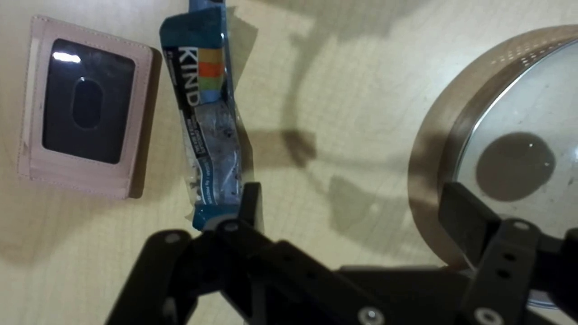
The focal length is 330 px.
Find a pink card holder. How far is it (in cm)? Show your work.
Position in the image: (89, 67)
Edges: (67, 186), (93, 31)
Span in pixels = √((93 - 67)² + (186 - 31)²) = 157 px
Physical span ≈ 11.1 cm
Depth = focal length · physical span / span in pixels = 330 · 11.1 / 157 = 23.3 cm
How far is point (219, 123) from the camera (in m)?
0.23
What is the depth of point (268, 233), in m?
0.27
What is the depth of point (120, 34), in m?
0.22
